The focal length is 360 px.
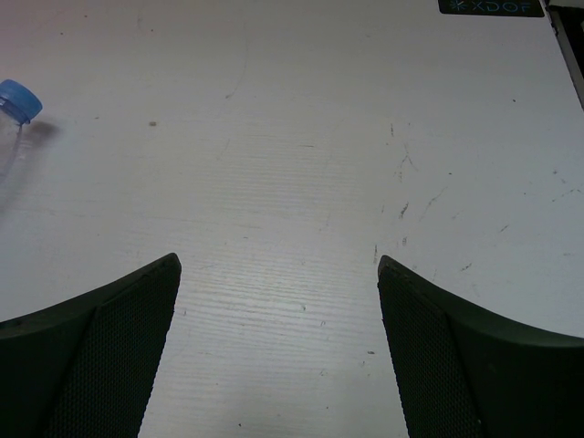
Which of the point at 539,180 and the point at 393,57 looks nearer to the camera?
the point at 539,180

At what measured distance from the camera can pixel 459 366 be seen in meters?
0.076

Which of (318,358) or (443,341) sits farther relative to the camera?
(318,358)

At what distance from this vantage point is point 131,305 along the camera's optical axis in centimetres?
10.6

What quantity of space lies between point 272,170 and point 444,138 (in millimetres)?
152

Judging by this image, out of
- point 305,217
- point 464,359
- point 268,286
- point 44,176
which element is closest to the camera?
point 464,359

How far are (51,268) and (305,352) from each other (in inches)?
7.73

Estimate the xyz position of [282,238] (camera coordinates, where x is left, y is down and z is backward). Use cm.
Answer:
(0.7, 1.1, -26.9)

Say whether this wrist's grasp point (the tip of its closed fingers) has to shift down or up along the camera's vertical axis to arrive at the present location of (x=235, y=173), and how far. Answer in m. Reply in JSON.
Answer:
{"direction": "up", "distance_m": 0.059}

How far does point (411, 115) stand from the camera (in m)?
0.321

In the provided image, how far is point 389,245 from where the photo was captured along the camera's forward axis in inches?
10.39

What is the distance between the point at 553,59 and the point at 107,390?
0.451 m

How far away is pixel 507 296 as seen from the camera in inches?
9.64

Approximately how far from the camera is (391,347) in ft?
0.419

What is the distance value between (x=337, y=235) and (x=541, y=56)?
0.956 ft

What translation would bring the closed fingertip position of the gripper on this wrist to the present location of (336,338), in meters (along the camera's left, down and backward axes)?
(-0.035, 0.059, -0.086)

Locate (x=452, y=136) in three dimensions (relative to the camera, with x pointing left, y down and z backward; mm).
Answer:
(-139, -77, -309)

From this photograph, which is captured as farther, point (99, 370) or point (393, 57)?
point (393, 57)

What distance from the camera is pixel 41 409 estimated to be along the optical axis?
7.0 centimetres

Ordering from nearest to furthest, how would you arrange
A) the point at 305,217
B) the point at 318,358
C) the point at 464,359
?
the point at 464,359 → the point at 318,358 → the point at 305,217

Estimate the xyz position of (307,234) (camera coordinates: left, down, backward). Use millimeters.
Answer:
(-12, 8, -270)

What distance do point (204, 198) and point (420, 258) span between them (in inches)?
6.75

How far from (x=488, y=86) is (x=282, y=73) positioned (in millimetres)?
197

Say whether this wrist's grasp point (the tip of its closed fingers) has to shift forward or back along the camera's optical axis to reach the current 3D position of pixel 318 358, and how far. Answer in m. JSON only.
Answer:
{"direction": "forward", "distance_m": 0.080}

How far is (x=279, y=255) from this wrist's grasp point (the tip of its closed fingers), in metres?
0.114

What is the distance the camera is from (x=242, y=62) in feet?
1.177

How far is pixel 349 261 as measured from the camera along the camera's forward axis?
25.9 cm
